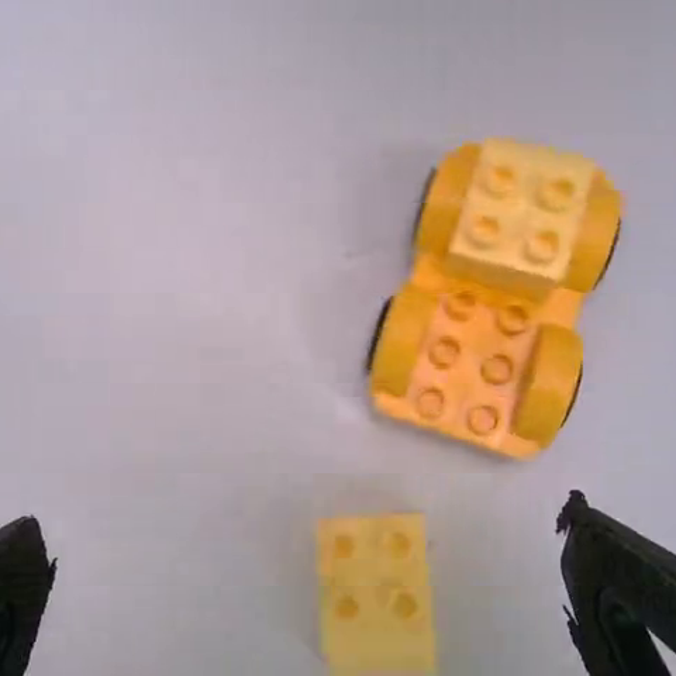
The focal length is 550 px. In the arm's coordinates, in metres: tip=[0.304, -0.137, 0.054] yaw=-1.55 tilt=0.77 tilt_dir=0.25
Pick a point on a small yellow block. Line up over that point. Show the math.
Small yellow block: at (376, 599)
Where the gripper would land: (356, 528)
Error right in the image ≈ 0.006 m
Error up in the image ≈ -0.018 m
Image right, in the arm's axes = (cos(yaw), sin(yaw)) = (cos(-1.55), sin(-1.55)) = (0.021, -1.000)
Image up, in the arm's axes = (-sin(yaw), cos(yaw)) = (1.000, 0.021)
Move = error right × image right + error up × image up = 0.006 × (0.021, -1.000) + (-0.018) × (1.000, 0.021) = (-0.018, -0.006) m
New position = tip + move = (0.304, -0.137) + (-0.018, -0.006) = (0.286, -0.143) m
Length of the move = √((-0.018)² + (-0.006)²) = 0.019 m
Lined up to begin with (within 0.02 m)? 0.019 < 0.02, so yes
